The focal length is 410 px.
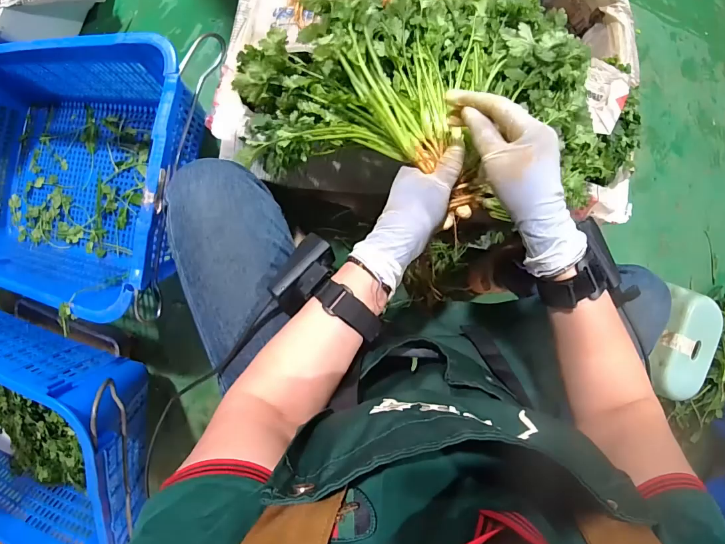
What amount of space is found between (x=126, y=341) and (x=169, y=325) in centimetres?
10.7

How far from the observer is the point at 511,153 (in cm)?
28.1

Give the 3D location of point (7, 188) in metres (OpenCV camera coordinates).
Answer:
(-0.900, -0.205, 0.733)

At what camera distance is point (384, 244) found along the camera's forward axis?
1.170ft

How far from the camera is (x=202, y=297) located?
37.2cm

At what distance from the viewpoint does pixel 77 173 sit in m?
0.754

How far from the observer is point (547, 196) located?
0.918ft

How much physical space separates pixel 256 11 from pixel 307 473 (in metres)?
0.507

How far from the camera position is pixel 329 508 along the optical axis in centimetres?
17.4

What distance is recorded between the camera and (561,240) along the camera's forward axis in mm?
288

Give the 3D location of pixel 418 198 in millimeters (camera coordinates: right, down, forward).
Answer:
(50, -66, 362)

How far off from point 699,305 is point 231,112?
3.245 ft

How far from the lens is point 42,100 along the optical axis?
0.710 m

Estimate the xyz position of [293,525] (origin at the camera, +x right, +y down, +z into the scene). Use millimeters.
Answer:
(-32, 119, 164)

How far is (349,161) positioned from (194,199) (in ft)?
0.662

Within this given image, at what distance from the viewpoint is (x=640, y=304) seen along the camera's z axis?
40.7 centimetres
